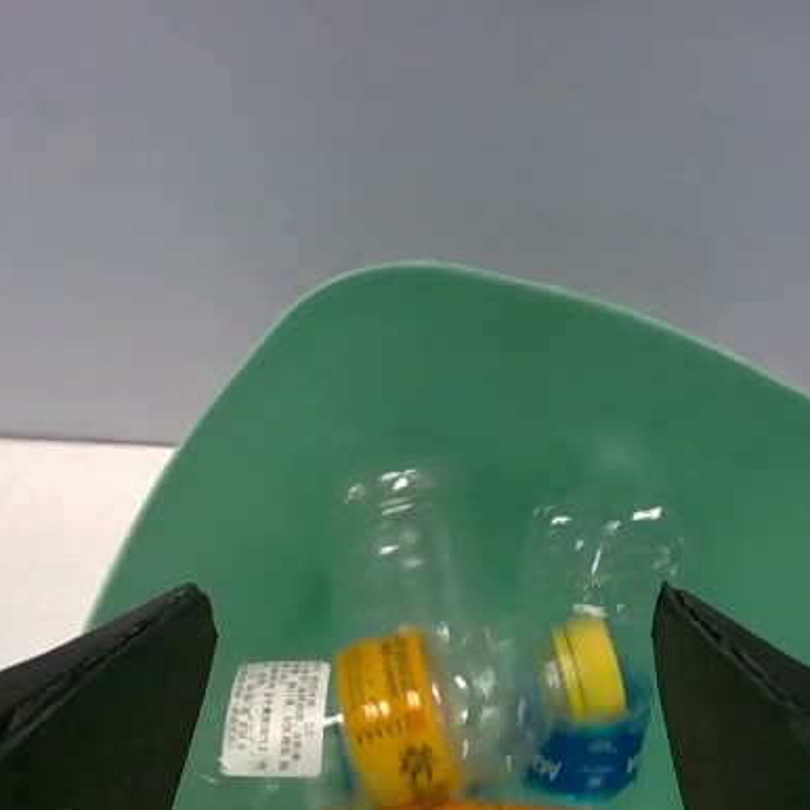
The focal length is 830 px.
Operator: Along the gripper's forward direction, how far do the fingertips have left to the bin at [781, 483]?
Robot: About 11 cm.
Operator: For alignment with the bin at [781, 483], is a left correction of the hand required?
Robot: Nope.
